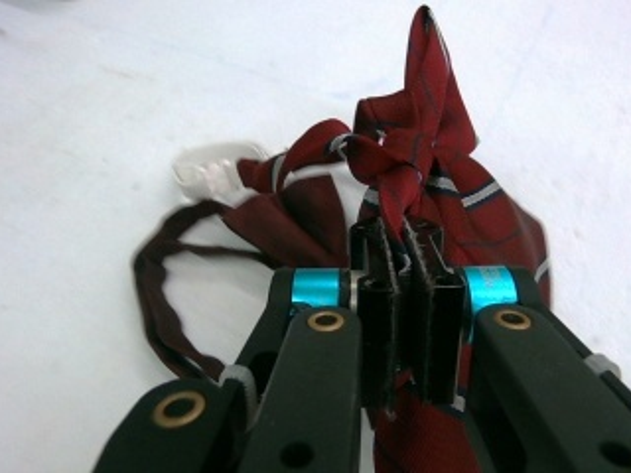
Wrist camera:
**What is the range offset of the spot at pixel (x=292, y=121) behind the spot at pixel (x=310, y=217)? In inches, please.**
2.5 in

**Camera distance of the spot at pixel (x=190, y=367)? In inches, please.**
6.7 in

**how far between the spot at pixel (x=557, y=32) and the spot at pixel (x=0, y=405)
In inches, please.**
14.3 in

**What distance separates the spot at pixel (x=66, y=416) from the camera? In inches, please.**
6.8 in

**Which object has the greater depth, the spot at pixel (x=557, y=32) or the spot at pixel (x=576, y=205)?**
the spot at pixel (x=557, y=32)

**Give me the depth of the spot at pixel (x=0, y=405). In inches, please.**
7.1 in

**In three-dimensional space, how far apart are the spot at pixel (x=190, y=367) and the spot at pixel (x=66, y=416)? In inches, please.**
2.1 in

